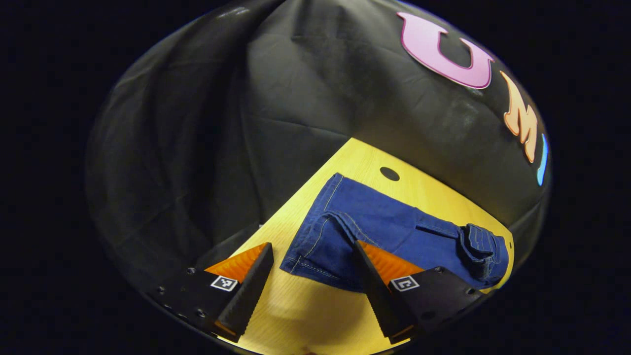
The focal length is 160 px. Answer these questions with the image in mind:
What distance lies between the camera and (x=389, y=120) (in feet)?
1.13

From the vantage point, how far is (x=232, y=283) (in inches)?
2.37

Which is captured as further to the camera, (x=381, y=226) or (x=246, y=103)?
(x=246, y=103)

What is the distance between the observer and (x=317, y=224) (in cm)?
16.7

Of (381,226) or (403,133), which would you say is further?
(403,133)

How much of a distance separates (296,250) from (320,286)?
47 mm

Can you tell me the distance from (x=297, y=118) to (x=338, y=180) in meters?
0.28

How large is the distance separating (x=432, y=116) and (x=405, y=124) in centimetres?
8.1

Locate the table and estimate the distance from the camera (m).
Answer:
[433, 190], 0.322 m

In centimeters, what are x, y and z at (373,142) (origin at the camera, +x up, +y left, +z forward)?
(11.7, -16.0, 40.2)

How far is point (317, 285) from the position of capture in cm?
11.6

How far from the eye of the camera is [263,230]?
0.15 meters

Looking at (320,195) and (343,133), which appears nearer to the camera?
(320,195)

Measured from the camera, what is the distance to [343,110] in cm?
37.4

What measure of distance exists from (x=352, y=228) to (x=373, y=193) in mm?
93

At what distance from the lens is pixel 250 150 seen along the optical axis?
475 millimetres

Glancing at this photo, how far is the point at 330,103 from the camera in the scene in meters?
0.37

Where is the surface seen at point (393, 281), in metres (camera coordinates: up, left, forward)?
(-0.065, -0.044, 0.064)
